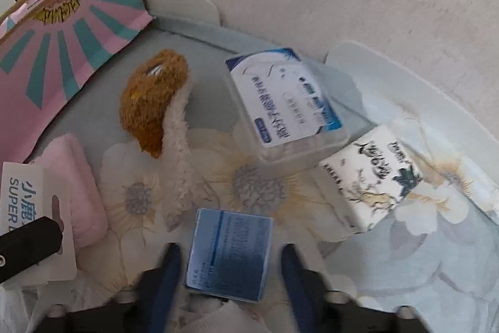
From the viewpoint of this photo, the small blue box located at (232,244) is 9.5 cm away.
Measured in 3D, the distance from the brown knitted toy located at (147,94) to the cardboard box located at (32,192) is 7.8 cm.
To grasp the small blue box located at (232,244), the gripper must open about 3.0 cm.
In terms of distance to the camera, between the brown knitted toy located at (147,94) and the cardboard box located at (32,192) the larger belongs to the brown knitted toy.
